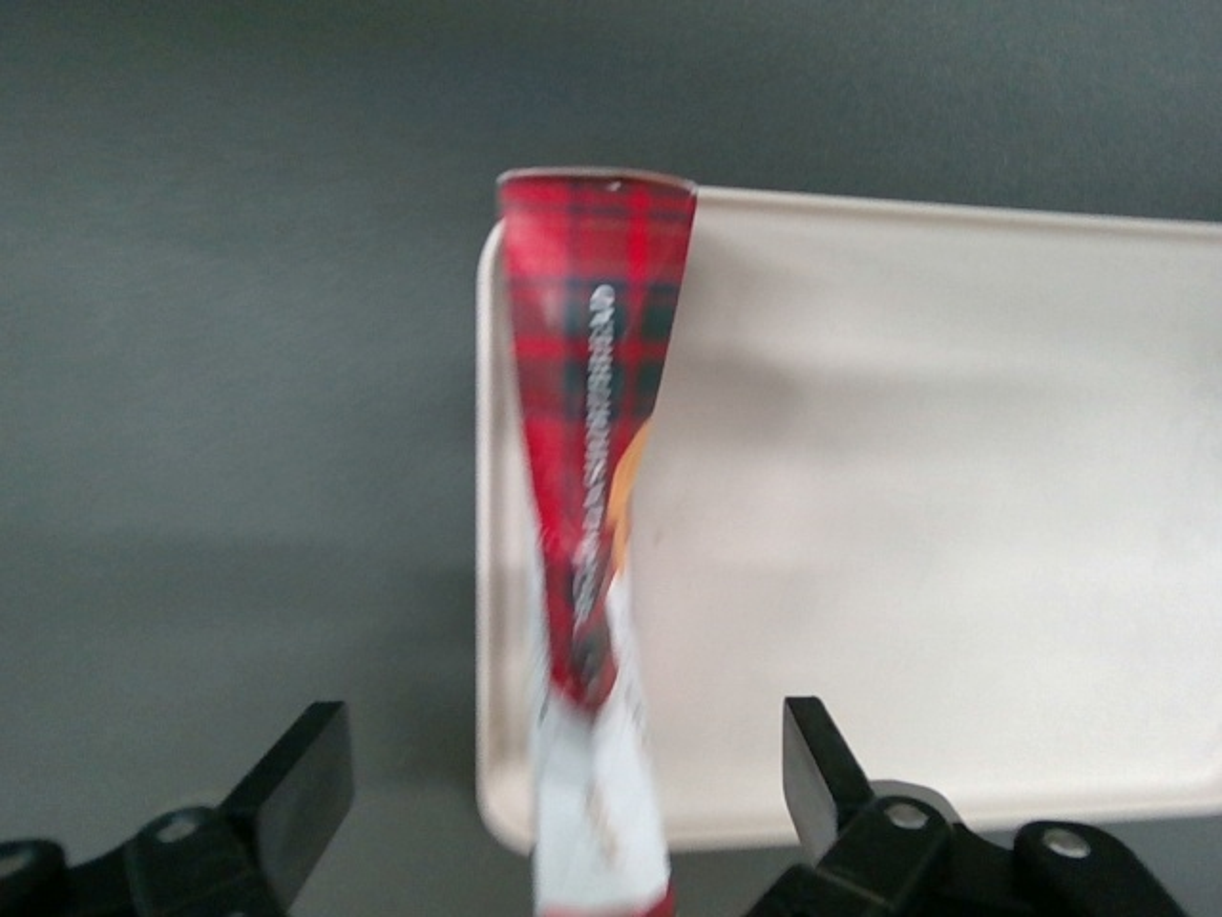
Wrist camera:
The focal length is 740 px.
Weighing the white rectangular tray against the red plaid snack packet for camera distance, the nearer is the red plaid snack packet.
